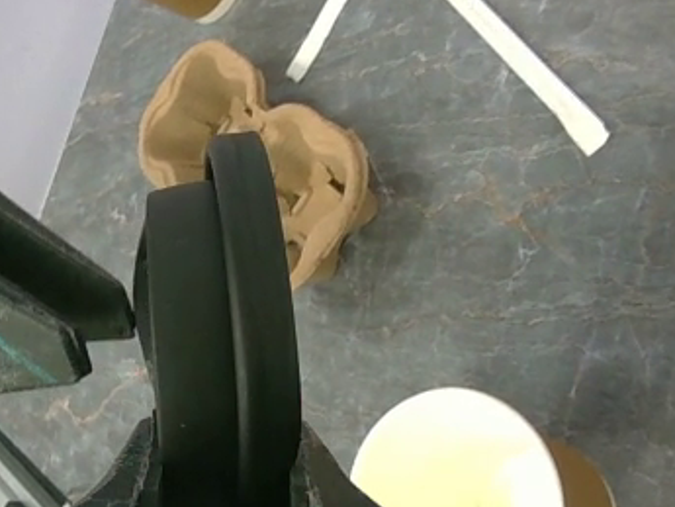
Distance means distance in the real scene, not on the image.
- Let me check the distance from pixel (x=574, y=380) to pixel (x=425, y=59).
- Somewhere around 21.1 cm.
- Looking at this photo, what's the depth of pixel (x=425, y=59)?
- 47.0 cm or so.
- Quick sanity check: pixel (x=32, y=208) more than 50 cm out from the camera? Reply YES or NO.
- YES.
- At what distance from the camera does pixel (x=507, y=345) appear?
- Roughly 38.7 cm from the viewpoint.
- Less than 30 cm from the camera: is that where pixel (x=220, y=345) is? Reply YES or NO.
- YES.
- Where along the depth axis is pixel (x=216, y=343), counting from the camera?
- 11.1 cm, roughly.
